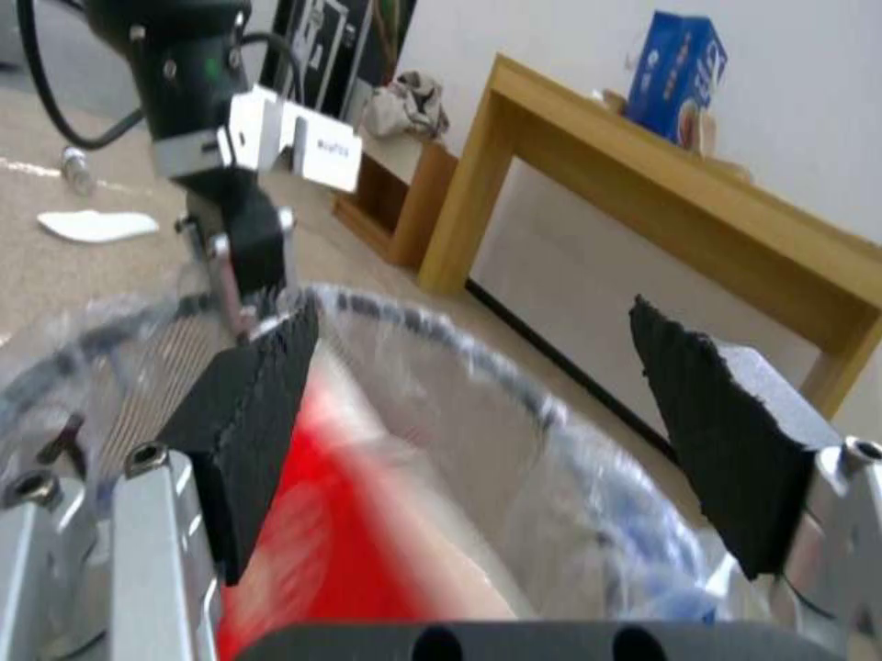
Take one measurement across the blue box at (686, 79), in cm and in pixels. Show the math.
True size ≈ 22.5 cm
Edge pixels: (638, 63), (714, 89)
Size in pixels = √((714 − 638)² + (89 − 63)²) = 80 px
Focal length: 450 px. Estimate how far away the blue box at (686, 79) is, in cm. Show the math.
Depth = focal length × true size ÷ size in pixels = 450 × 22.5 ÷ 80 = 126.6 cm
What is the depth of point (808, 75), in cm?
125.4
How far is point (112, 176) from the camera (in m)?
1.146
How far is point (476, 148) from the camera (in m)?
1.755
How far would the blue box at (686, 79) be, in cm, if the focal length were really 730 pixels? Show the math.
Depth = focal length × true size ÷ size in pixels = 730 × 22.5 ÷ 80 = 205.3 cm
